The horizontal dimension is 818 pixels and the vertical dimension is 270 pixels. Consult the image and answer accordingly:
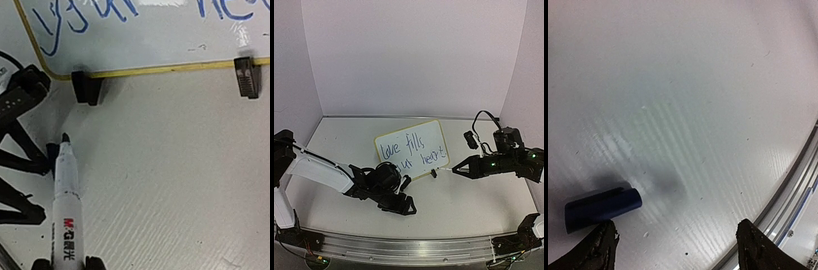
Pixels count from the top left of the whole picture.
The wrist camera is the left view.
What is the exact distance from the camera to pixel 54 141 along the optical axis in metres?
0.36

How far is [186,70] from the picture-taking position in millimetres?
306

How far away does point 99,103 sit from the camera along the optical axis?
1.118 ft

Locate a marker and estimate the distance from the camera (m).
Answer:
[65,227], 0.099 m

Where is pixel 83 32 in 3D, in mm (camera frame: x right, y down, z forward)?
(-46, -93, 292)

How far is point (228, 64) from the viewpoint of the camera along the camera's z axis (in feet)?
0.87

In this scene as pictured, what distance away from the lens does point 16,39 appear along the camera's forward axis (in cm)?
42.8

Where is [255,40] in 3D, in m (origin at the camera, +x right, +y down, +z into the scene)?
(0.096, -0.070, 0.243)

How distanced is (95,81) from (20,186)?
0.15 meters

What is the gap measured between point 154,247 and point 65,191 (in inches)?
7.65

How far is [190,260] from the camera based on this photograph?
267 mm

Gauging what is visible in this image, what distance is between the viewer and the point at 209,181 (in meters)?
0.28

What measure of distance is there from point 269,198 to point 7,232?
280 millimetres

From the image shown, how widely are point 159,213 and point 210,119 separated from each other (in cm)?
9.2

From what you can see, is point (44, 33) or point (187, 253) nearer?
point (187, 253)

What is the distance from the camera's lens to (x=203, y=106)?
11.52 inches

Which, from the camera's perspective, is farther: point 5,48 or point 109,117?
point 5,48

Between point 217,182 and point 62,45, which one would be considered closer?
point 217,182
